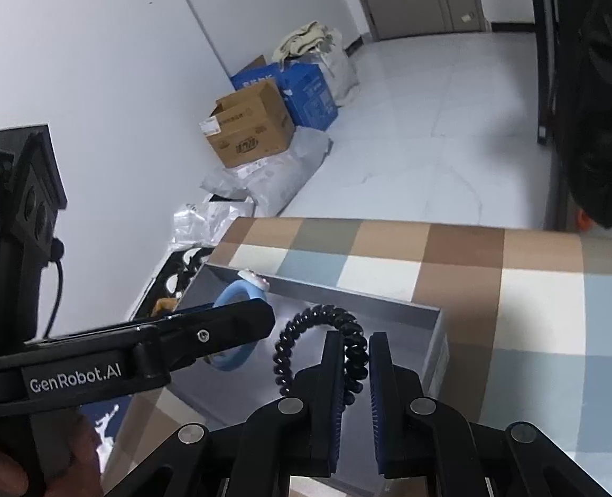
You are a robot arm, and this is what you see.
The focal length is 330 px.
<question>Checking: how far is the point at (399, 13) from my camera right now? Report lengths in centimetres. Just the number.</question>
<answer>179.9</answer>
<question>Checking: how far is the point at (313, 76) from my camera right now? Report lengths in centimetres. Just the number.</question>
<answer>119.1</answer>
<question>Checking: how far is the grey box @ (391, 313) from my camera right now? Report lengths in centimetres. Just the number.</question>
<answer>16.8</answer>
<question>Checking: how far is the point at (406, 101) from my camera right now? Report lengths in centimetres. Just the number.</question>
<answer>126.1</answer>
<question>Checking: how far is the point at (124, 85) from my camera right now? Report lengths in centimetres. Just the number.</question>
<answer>84.0</answer>
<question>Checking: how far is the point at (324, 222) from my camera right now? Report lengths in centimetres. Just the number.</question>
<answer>31.5</answer>
